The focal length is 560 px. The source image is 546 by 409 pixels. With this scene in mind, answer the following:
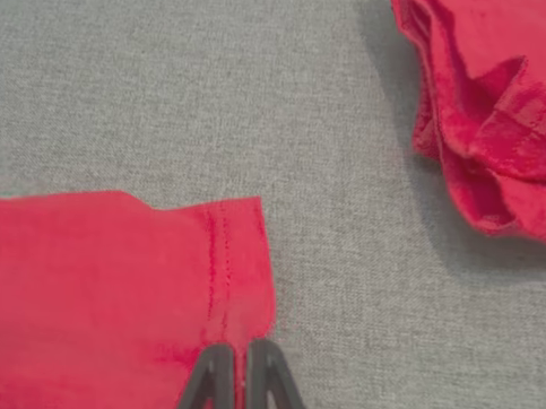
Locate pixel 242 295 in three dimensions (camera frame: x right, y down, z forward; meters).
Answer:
(-0.009, 0.025, 0.152)

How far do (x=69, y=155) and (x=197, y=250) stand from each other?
6.5cm

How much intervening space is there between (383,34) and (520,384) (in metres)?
0.16

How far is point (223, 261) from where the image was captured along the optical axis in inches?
6.27

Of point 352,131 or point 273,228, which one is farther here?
point 352,131

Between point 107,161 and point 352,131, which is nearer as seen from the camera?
point 107,161

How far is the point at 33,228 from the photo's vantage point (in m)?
0.16

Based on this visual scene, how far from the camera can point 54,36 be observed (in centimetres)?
23.5

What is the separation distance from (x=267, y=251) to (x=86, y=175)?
0.07 metres

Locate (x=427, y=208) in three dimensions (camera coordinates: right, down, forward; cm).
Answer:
(5.1, 0.2, 19.5)

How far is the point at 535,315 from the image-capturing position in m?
0.17

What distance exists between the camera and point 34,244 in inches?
6.17

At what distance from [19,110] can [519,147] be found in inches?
6.52

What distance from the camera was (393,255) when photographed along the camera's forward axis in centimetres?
18.1

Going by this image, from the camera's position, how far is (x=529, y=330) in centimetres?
17.0

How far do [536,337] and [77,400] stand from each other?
0.13 m

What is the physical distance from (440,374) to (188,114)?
126 mm

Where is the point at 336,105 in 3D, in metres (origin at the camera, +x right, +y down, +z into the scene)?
(0.023, -0.036, 0.223)

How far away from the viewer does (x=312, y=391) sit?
15.0cm

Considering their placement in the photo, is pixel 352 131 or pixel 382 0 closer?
pixel 352 131

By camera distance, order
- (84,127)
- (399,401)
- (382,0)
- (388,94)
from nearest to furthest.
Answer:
(399,401) < (84,127) < (388,94) < (382,0)

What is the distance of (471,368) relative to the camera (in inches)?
6.30

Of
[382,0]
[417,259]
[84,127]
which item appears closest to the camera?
[417,259]
